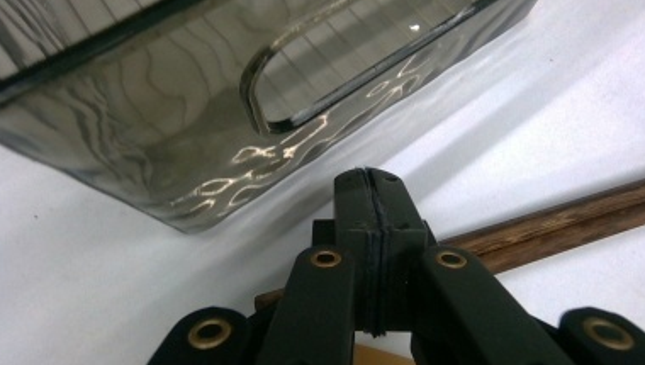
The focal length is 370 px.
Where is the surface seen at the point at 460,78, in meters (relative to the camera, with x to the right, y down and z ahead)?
(0.049, -0.037, 0.129)

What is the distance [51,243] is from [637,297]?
17.7cm

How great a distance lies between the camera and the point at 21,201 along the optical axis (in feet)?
0.388

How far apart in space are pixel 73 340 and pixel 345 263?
3.52 inches

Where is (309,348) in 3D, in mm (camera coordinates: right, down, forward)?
(-2, 22, 49)

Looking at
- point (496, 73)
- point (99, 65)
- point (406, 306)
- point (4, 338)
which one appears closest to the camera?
point (99, 65)

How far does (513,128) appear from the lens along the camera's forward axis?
4.86 inches

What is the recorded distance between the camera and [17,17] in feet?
0.450

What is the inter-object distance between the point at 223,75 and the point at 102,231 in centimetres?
8.3

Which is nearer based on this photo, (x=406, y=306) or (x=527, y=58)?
(x=406, y=306)

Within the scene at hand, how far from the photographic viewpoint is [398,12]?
0.452ft

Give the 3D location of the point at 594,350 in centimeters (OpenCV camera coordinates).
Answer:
(3.8, 2.3, 5.0)

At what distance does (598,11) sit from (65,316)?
21.1cm

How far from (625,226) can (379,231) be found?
0.303 feet

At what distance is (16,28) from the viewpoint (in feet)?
0.442

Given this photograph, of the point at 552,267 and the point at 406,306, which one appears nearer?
the point at 406,306

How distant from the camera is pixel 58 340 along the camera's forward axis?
4.18 inches

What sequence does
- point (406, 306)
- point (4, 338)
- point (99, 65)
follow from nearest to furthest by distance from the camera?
point (99, 65), point (406, 306), point (4, 338)

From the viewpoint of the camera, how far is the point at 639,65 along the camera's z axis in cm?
13.0

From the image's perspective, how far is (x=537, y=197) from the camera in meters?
0.116

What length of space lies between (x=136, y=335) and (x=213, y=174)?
0.058 metres

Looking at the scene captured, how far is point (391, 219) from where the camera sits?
7.6cm

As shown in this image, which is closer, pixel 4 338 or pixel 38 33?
pixel 4 338
